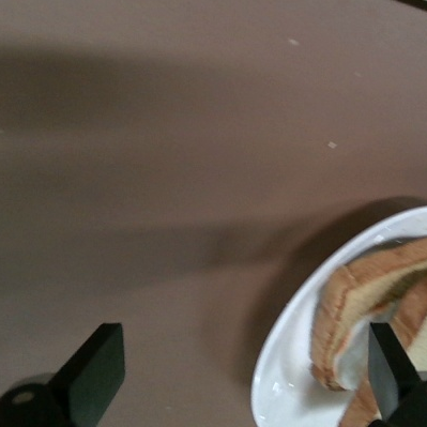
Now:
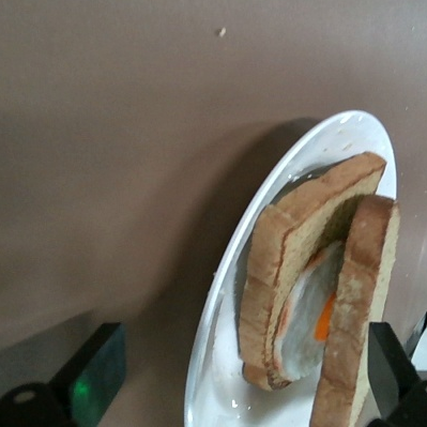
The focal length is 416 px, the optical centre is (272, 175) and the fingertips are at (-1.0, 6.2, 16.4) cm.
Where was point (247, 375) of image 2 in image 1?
[313, 371]
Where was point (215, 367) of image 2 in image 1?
[287, 358]
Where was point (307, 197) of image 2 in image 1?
[375, 264]
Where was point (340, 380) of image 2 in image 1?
[367, 401]
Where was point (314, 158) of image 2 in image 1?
[392, 235]
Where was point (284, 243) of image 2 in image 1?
[344, 295]
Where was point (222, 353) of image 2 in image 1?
[294, 350]
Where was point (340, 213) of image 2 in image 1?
[409, 279]
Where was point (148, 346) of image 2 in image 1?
[243, 330]
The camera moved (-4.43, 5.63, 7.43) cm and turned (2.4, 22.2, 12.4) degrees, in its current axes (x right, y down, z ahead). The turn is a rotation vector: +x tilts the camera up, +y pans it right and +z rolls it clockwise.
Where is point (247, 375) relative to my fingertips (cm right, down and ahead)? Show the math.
Match in image 1: (313, 371)
Lens distortion: small
Without the rotation = (313, 371) rotated by (-2.4, -22.2, -12.4) degrees = (195, 400)
Shift in x = 195 - 247 = -52 px
Pixels from centre = 195 - 272 = -77 px
Depth = (focal length · move right - pixels from centre · move ahead) / shift = (416 · (-4.43) - (-77) · 7.43) / (-52) = (-1842.88 - (-572.11)) / (-52) = -1270.77 / (-52) = 24.4 cm
Right of the camera = (x - centre x) · depth / focal length = (247 - 272) · 24.4 / 416 = -1.5 cm
Down from the camera = (y - centre y) · depth / focal length = (375 - 175) · 24.4 / 416 = 11.7 cm
Offset = (right, down, depth) - fingertips = (-1.5, 11.7, 24.4) - (-1.0, 6.2, 16.4) = (-0.5, 5.5, 8.0) cm
Between the fingers? no
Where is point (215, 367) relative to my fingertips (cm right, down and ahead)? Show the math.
Match in image 1: (287, 358)
Lens distortion: small
Without the rotation = (287, 358) rotated by (-2.4, -22.2, -12.4) degrees = (165, 398)
Shift in x = 165 - 215 = -50 px
Pixels from centre = 165 - 272 = -107 px
Depth = (focal length · move right - pixels from centre · move ahead) / shift = (416 · (-4.43) - (-107) · 7.43) / (-50) = (-1842.88 - (-795.01)) / (-50) = -1047.87 / (-50) = 21.0 cm
Right of the camera = (x - centre x) · depth / focal length = (215 - 272) · 21.0 / 416 = -2.9 cm
Down from the camera = (y - centre y) · depth / focal length = (367 - 175) · 21.0 / 416 = 9.7 cm
Offset = (right, down, depth) - fingertips = (-2.9, 9.7, 21.0) - (-1.0, 6.2, 16.4) = (-1.9, 3.5, 4.6) cm
Between the fingers? no
